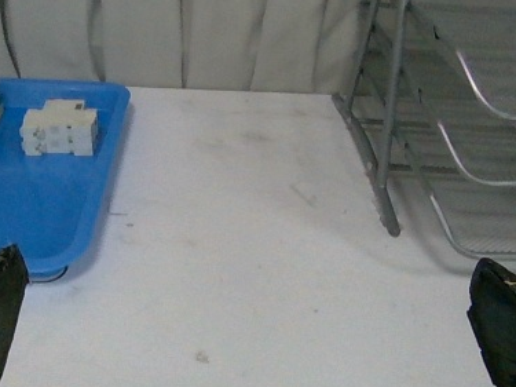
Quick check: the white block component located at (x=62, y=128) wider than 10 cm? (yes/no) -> No
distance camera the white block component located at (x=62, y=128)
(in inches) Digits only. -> 22.4
